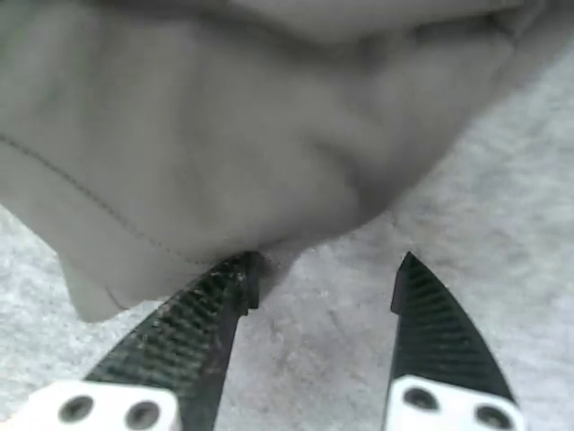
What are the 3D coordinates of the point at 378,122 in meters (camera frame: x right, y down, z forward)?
(0.025, -0.023, 0.105)

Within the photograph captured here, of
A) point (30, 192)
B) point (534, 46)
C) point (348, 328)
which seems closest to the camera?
point (534, 46)

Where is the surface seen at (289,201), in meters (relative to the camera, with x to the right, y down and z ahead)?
(0.002, -0.003, 0.115)

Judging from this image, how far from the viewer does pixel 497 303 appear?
0.442ft

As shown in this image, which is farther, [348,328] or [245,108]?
[348,328]

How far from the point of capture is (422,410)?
74mm

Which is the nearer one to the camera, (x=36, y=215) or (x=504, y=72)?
(x=504, y=72)

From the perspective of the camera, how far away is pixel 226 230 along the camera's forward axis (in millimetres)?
120

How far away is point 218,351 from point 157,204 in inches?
1.83

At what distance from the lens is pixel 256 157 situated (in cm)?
11.3

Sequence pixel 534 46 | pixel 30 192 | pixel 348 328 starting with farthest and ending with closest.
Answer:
pixel 348 328, pixel 30 192, pixel 534 46

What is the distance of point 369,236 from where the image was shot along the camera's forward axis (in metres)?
0.126

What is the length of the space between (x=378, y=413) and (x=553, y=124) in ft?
0.400

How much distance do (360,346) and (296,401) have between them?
0.039 m

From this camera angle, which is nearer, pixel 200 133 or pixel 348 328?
pixel 200 133

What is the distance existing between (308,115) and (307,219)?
3.0 centimetres

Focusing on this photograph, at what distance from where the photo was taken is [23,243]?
0.432 ft

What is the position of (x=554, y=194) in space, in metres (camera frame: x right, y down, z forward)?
(0.078, -0.005, 0.116)

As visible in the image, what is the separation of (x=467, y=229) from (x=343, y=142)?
0.049 m

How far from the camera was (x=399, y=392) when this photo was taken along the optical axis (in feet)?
0.252

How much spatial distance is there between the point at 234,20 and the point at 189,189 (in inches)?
1.82

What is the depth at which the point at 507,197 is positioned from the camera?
11.8 centimetres

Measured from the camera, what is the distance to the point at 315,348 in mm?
149
